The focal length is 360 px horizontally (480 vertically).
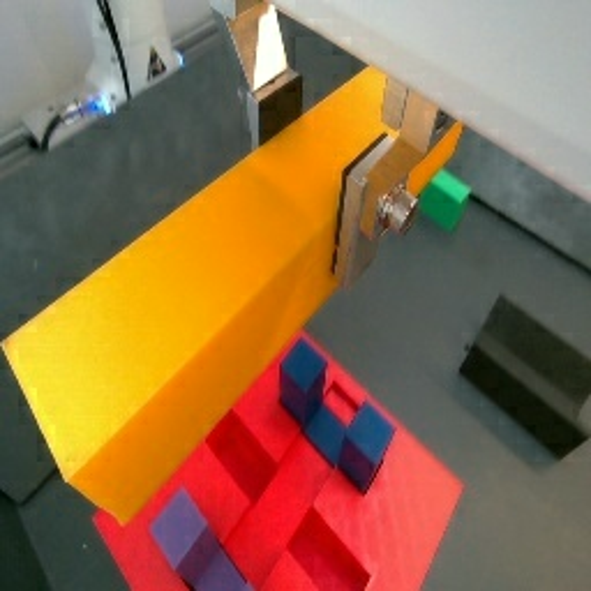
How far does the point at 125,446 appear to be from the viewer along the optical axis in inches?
3.78

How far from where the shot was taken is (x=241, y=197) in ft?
0.438

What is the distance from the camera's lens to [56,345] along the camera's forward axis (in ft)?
0.328

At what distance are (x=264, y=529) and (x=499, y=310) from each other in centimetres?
33.7

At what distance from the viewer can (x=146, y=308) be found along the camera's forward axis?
4.25 inches

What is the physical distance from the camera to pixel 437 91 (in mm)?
64

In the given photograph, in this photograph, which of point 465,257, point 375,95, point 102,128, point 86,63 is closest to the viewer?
point 375,95

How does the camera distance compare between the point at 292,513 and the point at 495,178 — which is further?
the point at 495,178

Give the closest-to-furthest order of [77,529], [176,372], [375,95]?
[176,372] → [375,95] → [77,529]

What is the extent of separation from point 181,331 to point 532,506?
406 mm

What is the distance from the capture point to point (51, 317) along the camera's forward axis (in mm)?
104

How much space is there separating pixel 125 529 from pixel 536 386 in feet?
1.460

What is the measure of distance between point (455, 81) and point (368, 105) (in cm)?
11.6

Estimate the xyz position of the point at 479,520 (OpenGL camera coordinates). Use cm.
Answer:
(18.9, -16.5, -35.5)

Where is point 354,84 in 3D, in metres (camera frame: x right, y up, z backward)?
(0.032, 0.078, -0.176)

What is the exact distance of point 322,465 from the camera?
33.7 centimetres

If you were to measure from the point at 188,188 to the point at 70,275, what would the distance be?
15.4 centimetres

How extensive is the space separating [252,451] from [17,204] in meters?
0.294

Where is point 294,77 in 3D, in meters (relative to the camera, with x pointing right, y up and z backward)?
(0.002, 0.068, -0.147)

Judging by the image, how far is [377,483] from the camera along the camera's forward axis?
0.319 m

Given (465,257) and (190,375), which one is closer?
(190,375)

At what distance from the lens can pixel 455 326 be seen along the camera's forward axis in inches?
18.19

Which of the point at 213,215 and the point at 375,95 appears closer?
the point at 213,215
